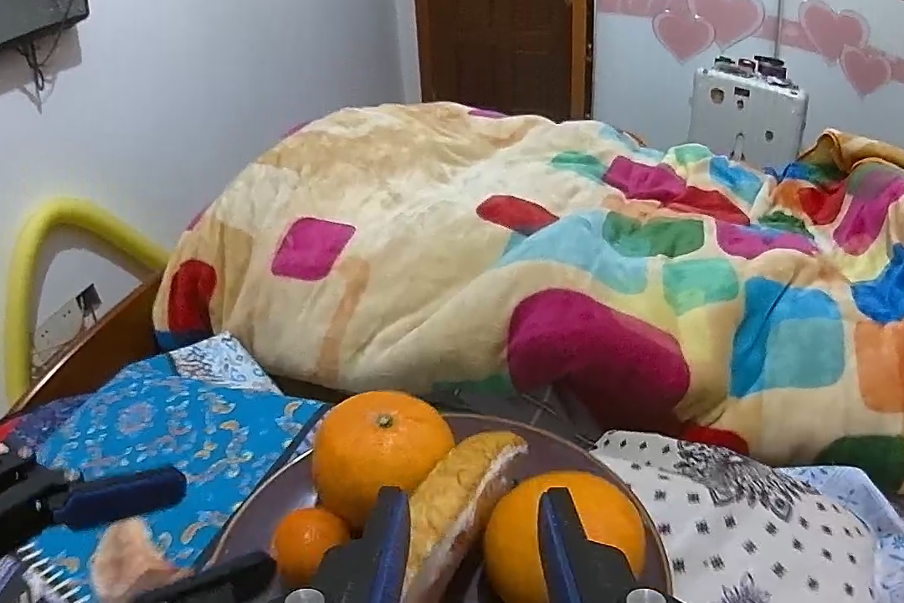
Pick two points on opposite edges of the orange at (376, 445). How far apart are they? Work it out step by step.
Actual size: about 6.3 cm
Edge pixels: (320, 501), (422, 400)
Size in the image = sqrt((422 - 320)^2 + (501 - 400)^2) = 144 px
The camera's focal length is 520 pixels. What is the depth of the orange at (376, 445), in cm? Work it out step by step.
Distance from the camera = focal length * actual size / size in the image = 520 * 6.3 / 144 = 22.8 cm
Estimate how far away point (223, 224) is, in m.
0.62
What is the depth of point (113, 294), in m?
1.16
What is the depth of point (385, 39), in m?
2.16
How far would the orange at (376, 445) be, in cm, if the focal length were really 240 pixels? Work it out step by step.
Distance from the camera = focal length * actual size / size in the image = 240 * 6.3 / 144 = 10.5 cm
